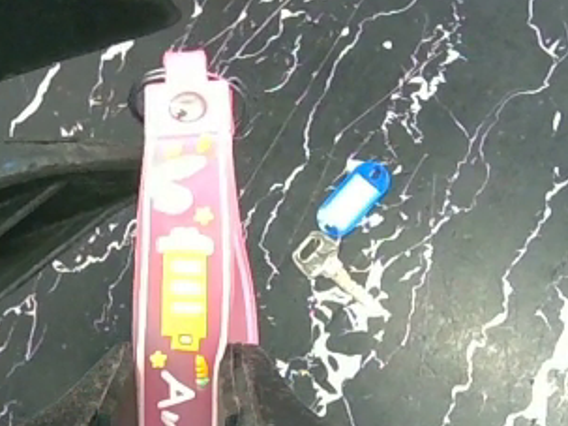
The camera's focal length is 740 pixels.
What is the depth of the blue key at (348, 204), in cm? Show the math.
Real size ≈ 4.9 cm
Endpoints: (325, 233), (381, 165)
Apparent size = √((381 − 325)² + (233 − 165)²) = 88 px
Distance from the camera = focal length × real size / apparent size = 740 × 4.9 / 88 = 41.2 cm
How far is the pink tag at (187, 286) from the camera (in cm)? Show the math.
Real size ≈ 2.2 cm
Endpoints: (135, 286), (252, 286)
Apparent size = 252 − 135 = 117 px
Distance from the camera = focal length × real size / apparent size = 740 × 2.2 / 117 = 13.9 cm
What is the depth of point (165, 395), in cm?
13.4
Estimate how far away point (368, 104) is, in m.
0.42
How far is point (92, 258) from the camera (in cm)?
45.4
